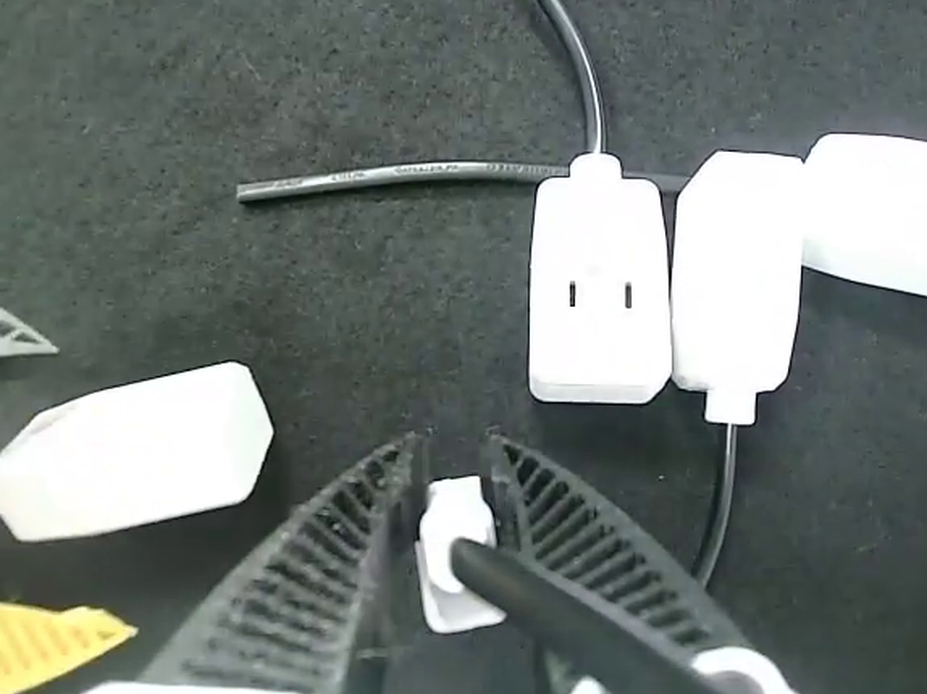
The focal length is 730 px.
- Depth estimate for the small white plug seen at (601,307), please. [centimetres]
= 15.4
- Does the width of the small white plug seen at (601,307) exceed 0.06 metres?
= no
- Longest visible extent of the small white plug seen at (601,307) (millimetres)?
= 58
